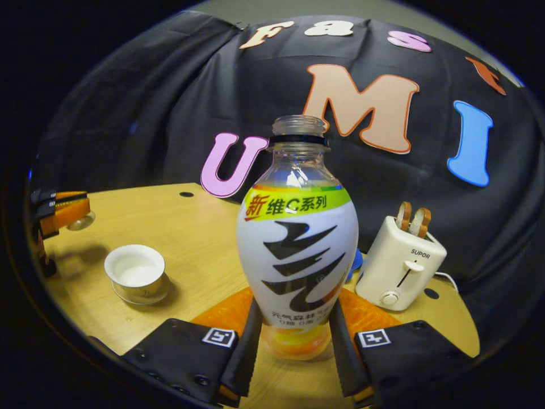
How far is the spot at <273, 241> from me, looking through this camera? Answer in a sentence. It's roughly 7.0 cm from the lens.
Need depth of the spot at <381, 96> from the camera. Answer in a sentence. The depth is 43.1 cm.
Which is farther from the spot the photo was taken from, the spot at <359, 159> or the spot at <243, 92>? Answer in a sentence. The spot at <243, 92> lies farther out.
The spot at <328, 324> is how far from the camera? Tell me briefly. About 9.5 cm from the camera.
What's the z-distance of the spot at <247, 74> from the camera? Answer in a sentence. The camera is 70.7 cm from the spot at <247, 74>.
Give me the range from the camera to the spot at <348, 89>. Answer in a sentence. It's roughly 47.5 cm from the lens.
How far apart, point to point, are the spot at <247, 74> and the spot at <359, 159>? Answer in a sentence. The distance is about 75.0 cm.
